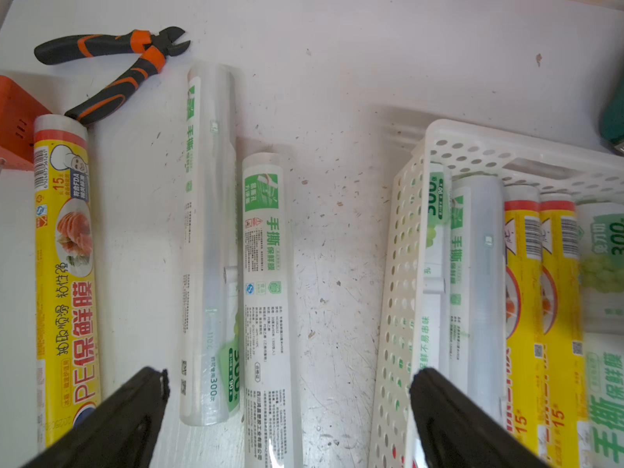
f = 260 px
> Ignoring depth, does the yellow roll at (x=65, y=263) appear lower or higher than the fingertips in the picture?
Higher
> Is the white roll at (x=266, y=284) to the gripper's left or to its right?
Left
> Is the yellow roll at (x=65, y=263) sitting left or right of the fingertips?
Left
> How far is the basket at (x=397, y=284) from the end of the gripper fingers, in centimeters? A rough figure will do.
Approximately 17 cm
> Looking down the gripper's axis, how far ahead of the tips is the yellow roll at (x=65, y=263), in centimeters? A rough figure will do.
Approximately 12 cm
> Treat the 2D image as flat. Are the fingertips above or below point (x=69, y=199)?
Below
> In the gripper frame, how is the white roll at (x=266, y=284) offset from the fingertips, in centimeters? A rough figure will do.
2 cm left; 5 cm down; 11 cm forward
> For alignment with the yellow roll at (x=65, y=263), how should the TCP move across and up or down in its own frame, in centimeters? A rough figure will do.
19 cm left; 3 cm down
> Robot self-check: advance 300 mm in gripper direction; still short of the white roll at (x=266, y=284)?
No
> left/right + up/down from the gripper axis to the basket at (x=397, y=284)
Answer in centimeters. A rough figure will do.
10 cm right; 6 cm down
